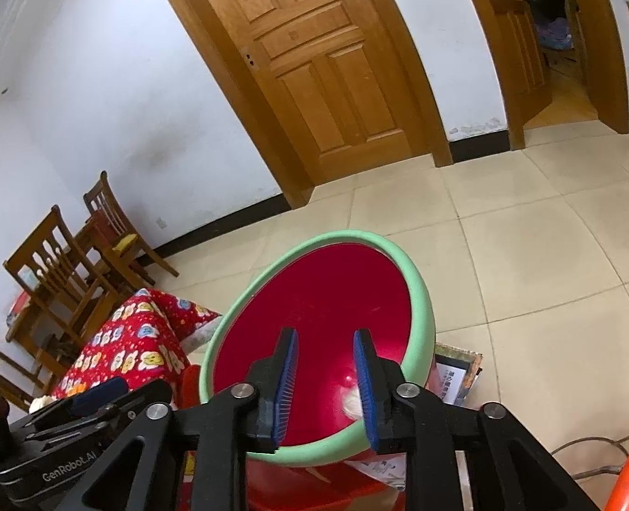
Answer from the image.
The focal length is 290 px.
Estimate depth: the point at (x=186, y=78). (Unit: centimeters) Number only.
127.4
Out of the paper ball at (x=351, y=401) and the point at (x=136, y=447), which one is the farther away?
paper ball at (x=351, y=401)
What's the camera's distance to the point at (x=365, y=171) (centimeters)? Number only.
170.6
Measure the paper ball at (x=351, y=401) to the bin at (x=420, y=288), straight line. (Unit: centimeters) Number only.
26.3
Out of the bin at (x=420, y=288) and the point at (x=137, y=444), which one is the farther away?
bin at (x=420, y=288)
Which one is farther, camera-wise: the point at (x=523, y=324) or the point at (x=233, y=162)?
point at (x=233, y=162)
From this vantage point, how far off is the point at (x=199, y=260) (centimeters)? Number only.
189.7
